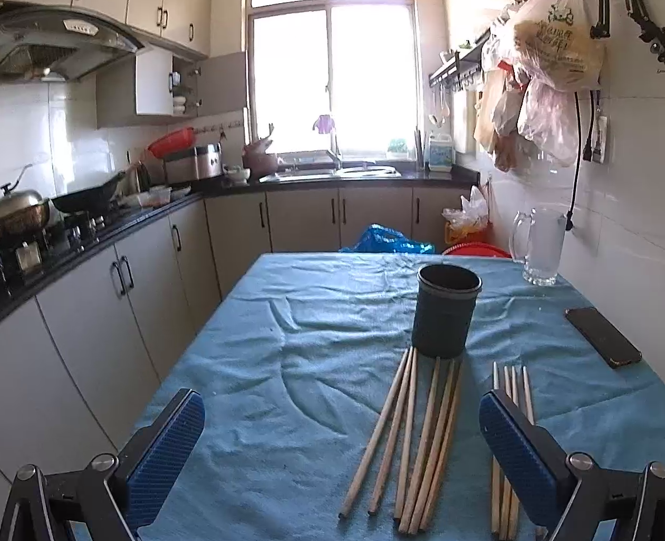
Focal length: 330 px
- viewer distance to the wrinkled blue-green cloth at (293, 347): 0.4 metres.
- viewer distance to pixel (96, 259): 0.9 metres.
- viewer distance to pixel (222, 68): 1.8 metres.
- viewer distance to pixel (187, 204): 1.5 metres.
